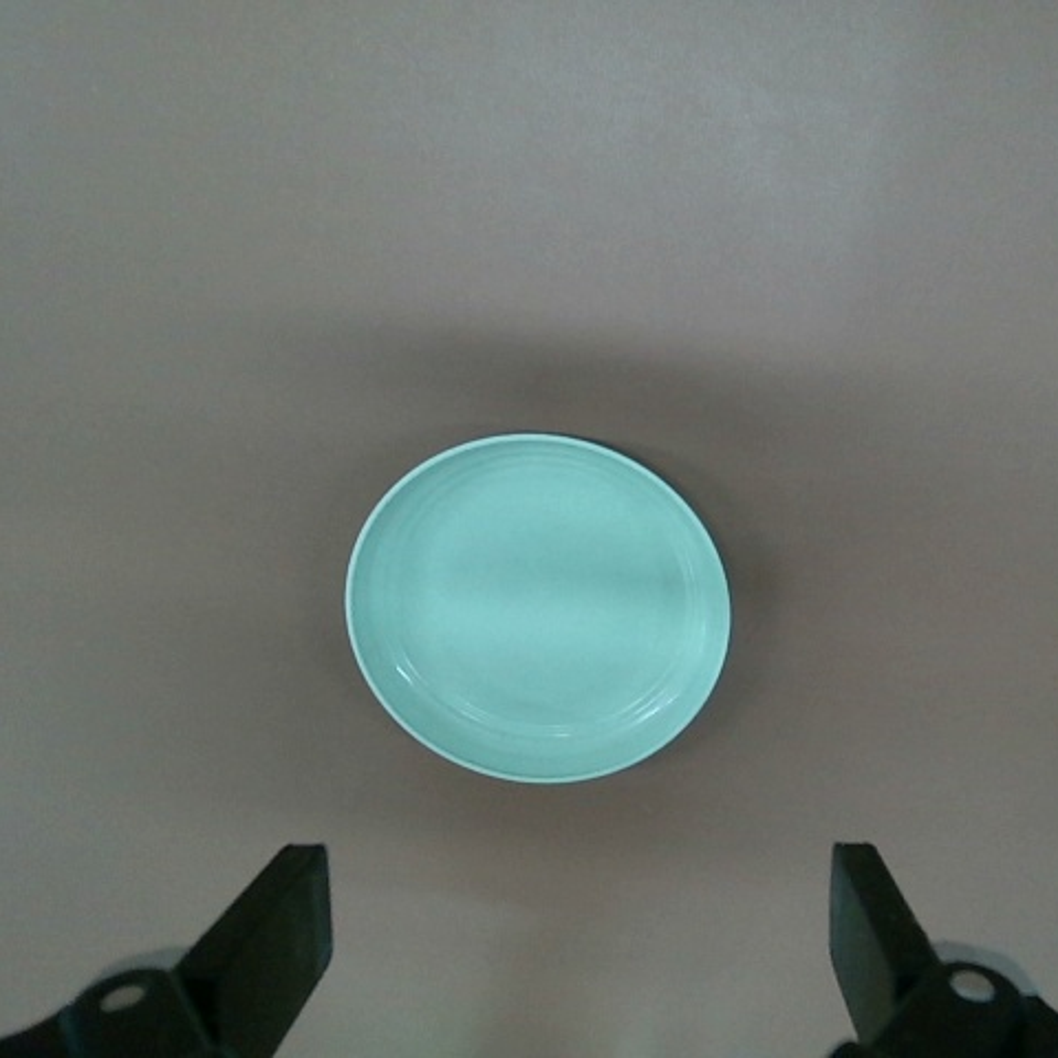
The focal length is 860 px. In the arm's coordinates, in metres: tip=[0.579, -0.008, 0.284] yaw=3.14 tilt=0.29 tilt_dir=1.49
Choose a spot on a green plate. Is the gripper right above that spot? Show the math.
Green plate: pixel (538, 589)
Where the gripper would land: (626, 464)
Offset right in the image: about -0.050 m
Offset up in the image: about -0.074 m
Image right, in the arm's axes = (cos(yaw), sin(yaw)) = (cos(3.14), sin(3.14)) = (-1.000, 0.002)
Image up, in the arm's axes = (-sin(yaw), cos(yaw)) = (-0.002, -1.000)
Move = offset right * image right + offset up * image up = -0.050 * (-1.000, 0.002) + (-0.074) * (-0.002, -1.000) = (0.050, 0.074) m
Goal = tip + move = (0.579, -0.008) + (0.050, 0.074) = (0.629, 0.066) m
Length of the move = sqrt(0.050^2 + 0.074^2) = 0.089 m
Lined up (within 0.02 m)? 0.089 >= 0.02, so no
